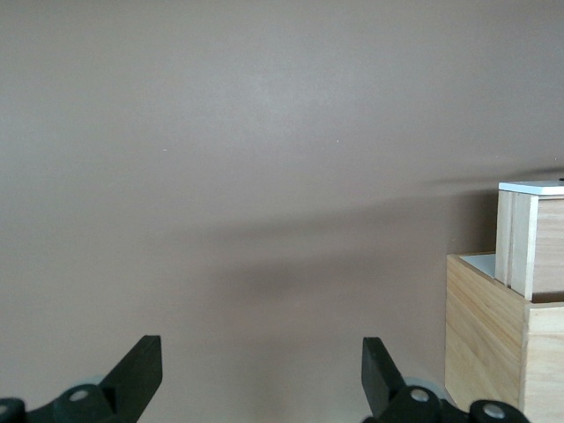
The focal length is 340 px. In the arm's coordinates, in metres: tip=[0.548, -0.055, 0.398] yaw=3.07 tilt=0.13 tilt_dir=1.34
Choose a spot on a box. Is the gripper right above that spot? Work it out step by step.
Box: pixel (530, 247)
Going straight down, the gripper lands at: (283, 201)
Gap right in the picture ~ 0.290 m
Gap up in the picture ~ -0.028 m
Picture right, in the arm's axes = (cos(yaw), sin(yaw)) = (cos(3.07), sin(3.07)) = (-0.997, 0.072)
Picture up, in the arm's axes = (-sin(yaw), cos(yaw)) = (-0.072, -0.997)
Move = gap right * picture right + gap up * picture up = 0.290 * (-0.997, 0.072) + (-0.028) * (-0.072, -0.997) = (-0.287, 0.049) m
Goal = tip + move = (0.548, -0.055) + (-0.287, 0.049) = (0.261, -0.006) m
Length of the move = sqrt((-0.287)**2 + 0.049**2) = 0.291 m
Lined up (within 0.02 m)? 0.291 >= 0.02, so no
